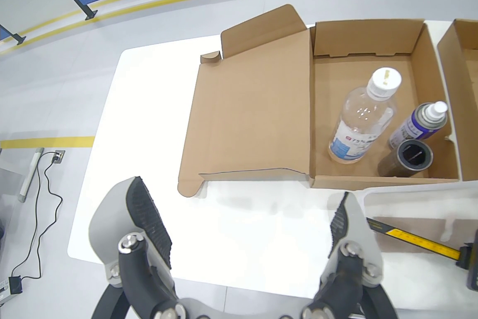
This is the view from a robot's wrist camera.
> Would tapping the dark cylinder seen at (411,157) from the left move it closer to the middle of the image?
No.
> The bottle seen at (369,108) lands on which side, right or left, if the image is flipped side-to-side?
Left.
